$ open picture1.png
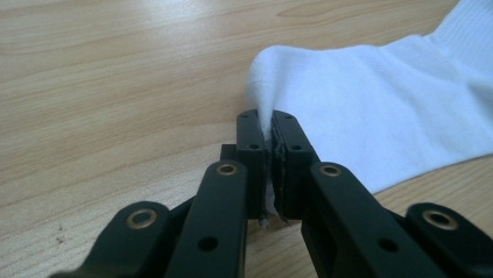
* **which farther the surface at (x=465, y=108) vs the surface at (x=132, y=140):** The surface at (x=465, y=108).
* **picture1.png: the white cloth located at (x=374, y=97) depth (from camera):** 14 centimetres.
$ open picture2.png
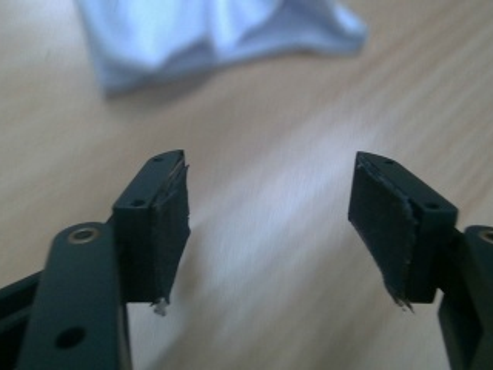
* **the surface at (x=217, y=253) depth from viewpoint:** 13 centimetres.
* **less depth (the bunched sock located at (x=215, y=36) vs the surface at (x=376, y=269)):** The surface at (x=376, y=269).
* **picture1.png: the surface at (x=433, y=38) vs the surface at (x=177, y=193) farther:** The surface at (x=433, y=38).
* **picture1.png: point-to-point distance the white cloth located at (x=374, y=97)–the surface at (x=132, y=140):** 13 centimetres.
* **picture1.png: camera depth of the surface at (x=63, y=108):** 11 centimetres.
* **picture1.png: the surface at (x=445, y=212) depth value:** 6 centimetres.
